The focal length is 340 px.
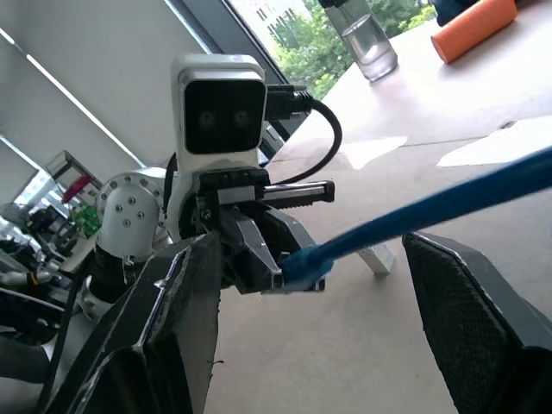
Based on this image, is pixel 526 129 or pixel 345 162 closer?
pixel 526 129

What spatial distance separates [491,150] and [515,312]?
1.045ft

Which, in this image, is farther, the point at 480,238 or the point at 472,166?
the point at 472,166

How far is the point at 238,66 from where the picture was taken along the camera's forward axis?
0.18 metres

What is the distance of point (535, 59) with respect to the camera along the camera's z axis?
0.38 meters

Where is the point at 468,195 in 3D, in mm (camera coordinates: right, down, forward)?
(36, -2, 62)

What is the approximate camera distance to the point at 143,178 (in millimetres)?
268

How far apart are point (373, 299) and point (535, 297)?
115mm

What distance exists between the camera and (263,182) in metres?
0.19

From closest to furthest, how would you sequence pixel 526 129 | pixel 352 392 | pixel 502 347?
pixel 502 347, pixel 352 392, pixel 526 129

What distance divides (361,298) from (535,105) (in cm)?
25.2

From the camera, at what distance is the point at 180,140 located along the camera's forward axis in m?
0.19

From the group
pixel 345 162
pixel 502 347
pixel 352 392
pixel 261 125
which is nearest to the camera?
pixel 502 347

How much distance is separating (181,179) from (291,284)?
0.12 m

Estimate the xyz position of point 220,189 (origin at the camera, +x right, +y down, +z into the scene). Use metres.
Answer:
(-0.027, -0.010, 0.181)

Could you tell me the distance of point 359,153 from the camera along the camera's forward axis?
1.618 ft

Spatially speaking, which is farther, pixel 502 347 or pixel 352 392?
pixel 352 392

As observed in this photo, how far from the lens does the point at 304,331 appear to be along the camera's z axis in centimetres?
32.1

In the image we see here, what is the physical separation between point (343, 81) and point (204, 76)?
0.69m

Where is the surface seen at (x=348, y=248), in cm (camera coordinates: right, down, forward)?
(1.9, 1.0, 8.5)

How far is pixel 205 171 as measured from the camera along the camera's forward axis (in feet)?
0.64

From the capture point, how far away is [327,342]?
0.963 ft

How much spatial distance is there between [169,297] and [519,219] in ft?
0.91
